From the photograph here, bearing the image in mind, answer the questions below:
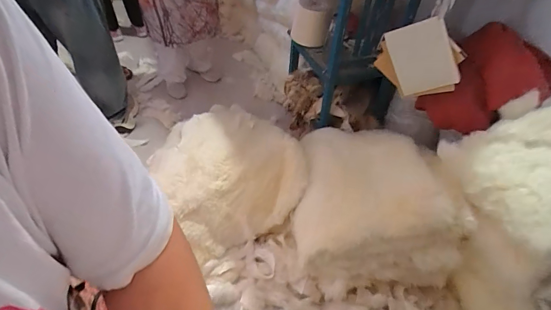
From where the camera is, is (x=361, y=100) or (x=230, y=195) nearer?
(x=230, y=195)

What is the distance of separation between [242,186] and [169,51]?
1.046 metres

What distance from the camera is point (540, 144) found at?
103.8 centimetres

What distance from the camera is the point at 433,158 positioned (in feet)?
3.952

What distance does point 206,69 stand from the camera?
6.388ft

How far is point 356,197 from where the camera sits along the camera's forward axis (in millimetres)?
1206

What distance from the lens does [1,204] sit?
0.189 meters

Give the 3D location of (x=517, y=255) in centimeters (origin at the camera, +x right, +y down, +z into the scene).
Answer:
(68.4, 28.3, 96.2)

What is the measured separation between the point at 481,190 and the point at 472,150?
0.462 feet

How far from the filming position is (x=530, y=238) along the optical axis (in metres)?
0.914

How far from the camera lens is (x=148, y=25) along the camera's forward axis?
5.285ft

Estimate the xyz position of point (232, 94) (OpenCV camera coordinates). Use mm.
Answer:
(-239, -335, 1895)

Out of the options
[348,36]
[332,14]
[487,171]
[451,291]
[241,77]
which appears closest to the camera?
[487,171]

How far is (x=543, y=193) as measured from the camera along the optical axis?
0.940 m

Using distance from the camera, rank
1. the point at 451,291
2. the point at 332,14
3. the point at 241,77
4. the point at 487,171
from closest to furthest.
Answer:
the point at 487,171
the point at 451,291
the point at 332,14
the point at 241,77

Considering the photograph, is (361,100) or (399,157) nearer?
(399,157)

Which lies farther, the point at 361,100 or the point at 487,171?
the point at 361,100

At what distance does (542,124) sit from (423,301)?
69.4 cm

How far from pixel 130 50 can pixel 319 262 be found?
174.4 centimetres

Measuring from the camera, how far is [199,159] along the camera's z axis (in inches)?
52.78

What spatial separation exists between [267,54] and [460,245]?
142.4 centimetres

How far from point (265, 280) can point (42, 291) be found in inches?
42.23

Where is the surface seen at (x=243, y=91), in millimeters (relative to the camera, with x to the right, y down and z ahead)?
(-177, -353, 1890)
